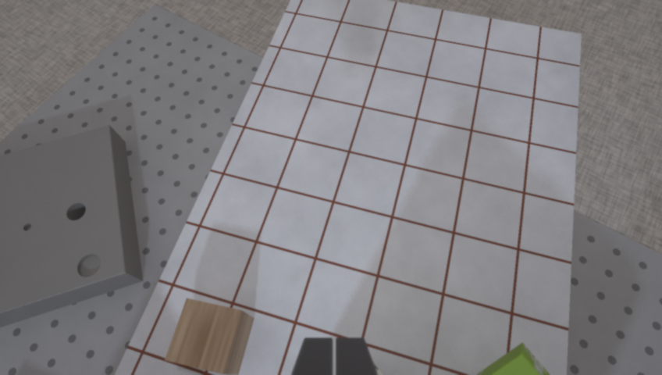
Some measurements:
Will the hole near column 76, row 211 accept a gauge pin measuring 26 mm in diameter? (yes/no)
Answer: No
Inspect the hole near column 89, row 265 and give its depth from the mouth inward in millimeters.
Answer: 4 mm
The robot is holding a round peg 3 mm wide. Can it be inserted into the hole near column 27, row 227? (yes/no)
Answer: Yes
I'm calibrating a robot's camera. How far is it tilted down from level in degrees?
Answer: 65 degrees
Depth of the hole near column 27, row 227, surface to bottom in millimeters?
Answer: 4 mm
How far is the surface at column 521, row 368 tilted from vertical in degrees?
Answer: 59 degrees
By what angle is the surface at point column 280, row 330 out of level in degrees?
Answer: 0 degrees
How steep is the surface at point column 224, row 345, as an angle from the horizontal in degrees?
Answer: 0 degrees
